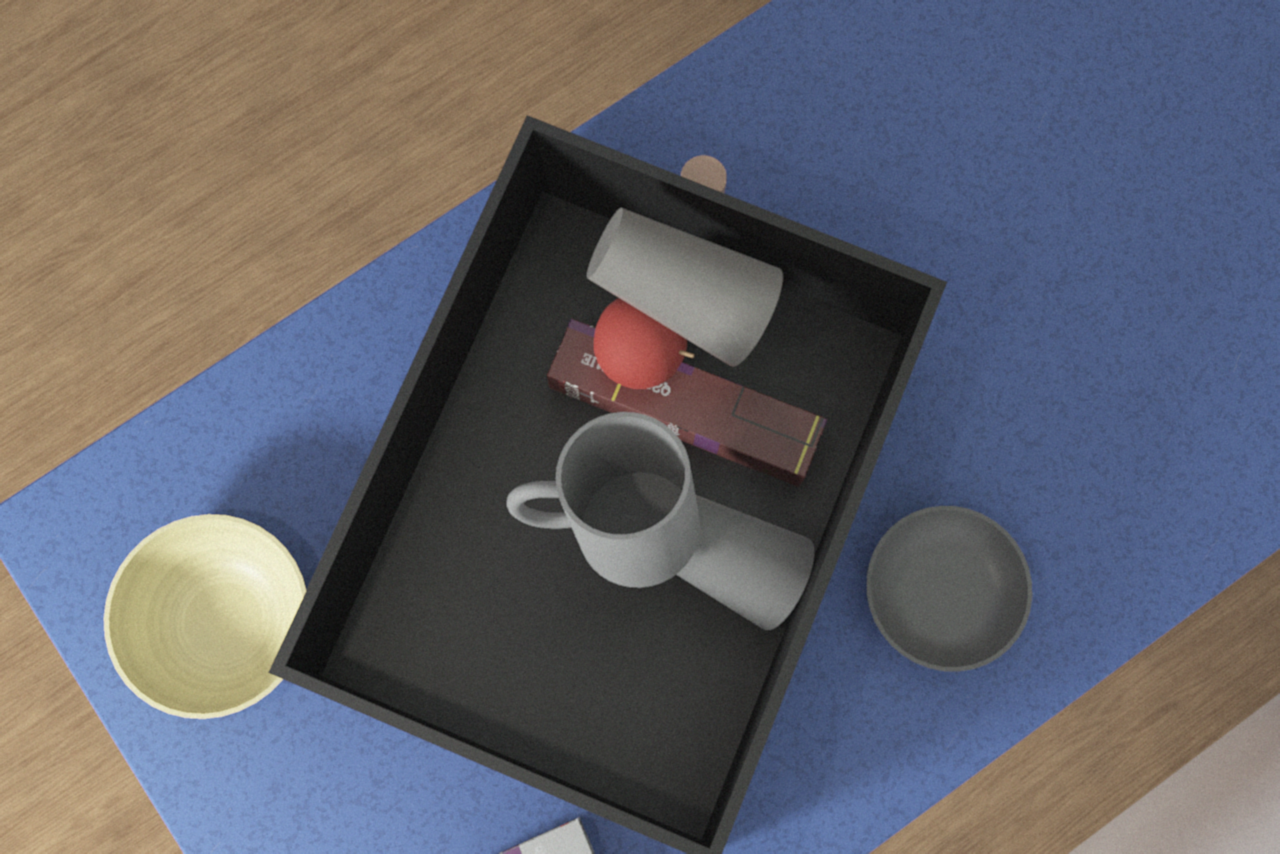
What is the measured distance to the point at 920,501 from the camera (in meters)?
1.115

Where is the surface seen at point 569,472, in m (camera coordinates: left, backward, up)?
(0.043, -0.951, -0.028)

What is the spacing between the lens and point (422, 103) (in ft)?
6.283

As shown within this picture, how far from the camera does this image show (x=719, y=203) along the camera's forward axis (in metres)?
1.034

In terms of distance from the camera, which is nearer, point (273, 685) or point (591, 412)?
point (273, 685)

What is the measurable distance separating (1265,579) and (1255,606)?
0.034m

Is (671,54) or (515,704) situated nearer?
(515,704)

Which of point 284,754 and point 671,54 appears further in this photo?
point 671,54

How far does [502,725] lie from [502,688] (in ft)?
0.082

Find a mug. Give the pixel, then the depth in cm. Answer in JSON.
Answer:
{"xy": [622, 497], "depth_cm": 102.3}

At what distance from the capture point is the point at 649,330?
1030 millimetres

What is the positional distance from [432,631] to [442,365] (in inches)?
7.34

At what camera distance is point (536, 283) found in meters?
1.144

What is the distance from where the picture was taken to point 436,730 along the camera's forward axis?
0.975m

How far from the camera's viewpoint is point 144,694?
1.035 metres

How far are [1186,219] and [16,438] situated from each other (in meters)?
1.323

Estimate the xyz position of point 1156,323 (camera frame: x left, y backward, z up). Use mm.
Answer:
(-377, -1144, 76)

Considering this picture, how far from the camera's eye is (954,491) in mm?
1117
